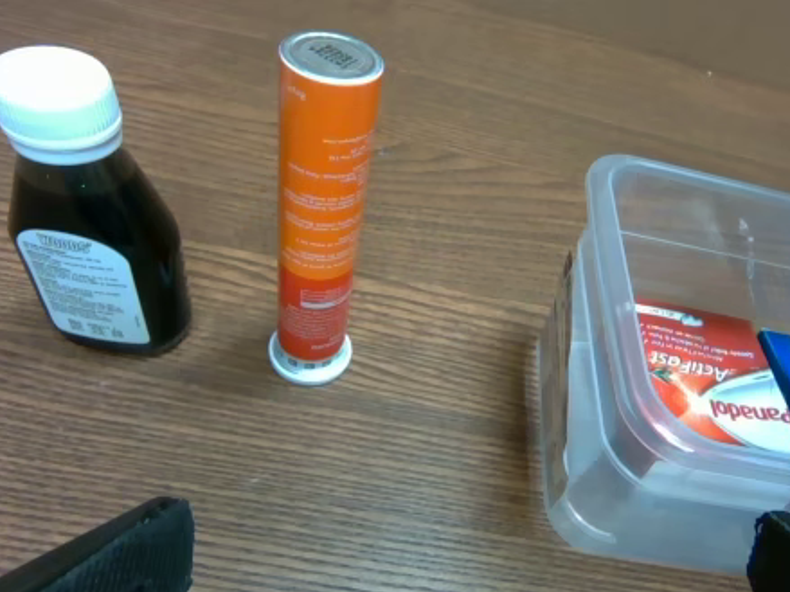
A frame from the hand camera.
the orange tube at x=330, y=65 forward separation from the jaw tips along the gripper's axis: 94 millimeters.
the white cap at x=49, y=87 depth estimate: 157 millimeters.
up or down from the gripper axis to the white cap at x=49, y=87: Up.
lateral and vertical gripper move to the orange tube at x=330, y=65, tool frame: Left by 36 millimeters, then up by 66 millimeters.
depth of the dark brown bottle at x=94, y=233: 183 millimeters.
